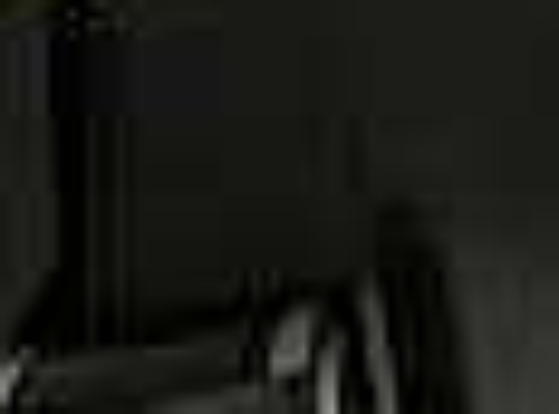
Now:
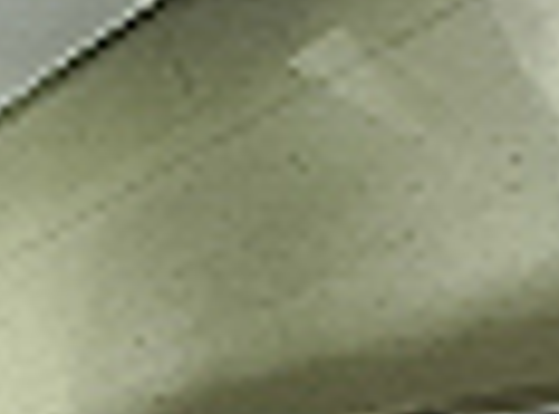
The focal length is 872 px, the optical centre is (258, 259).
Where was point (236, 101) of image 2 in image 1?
out of view
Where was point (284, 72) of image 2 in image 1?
out of view
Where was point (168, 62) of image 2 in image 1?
out of view
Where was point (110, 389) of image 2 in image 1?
out of view
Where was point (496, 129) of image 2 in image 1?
out of view
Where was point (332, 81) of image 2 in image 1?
out of view
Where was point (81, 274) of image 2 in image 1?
out of view
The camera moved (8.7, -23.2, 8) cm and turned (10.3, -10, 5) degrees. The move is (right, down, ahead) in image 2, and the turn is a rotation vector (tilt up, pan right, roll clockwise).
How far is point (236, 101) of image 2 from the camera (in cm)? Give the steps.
Match in image 1: out of view, so can't triangulate
Estimated depth ≈ 82.4 cm
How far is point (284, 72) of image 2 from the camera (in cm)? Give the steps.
Match in image 1: out of view, so can't triangulate
Estimated depth ≈ 79.9 cm
